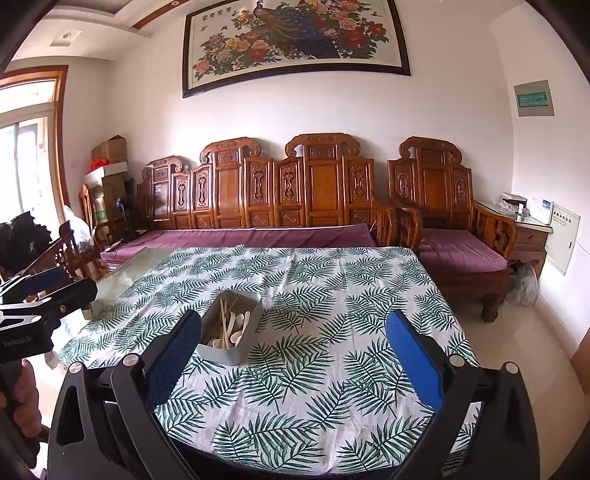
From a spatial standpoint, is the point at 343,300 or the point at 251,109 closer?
the point at 343,300

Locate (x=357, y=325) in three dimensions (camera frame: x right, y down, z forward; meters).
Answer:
(0.156, 0.185, 0.519)

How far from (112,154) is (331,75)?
6.777 ft

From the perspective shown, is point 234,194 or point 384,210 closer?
point 384,210

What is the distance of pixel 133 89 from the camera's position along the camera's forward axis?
1.459 m

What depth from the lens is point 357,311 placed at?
1.856 ft

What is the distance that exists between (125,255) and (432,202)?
2221 millimetres

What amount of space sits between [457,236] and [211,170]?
5.997ft

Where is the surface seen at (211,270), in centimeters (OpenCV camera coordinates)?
(-31.5, 8.0, 82.7)

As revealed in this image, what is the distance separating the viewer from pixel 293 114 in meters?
1.420

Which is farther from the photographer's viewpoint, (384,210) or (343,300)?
(384,210)

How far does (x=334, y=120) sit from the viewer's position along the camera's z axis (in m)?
1.392

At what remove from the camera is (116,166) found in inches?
61.58

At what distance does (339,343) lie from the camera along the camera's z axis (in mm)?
471

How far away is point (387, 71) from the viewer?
3.748 ft

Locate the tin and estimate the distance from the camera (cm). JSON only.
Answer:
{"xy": [231, 355], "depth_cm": 41.0}

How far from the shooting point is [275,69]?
127.8 cm

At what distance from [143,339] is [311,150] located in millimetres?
1451
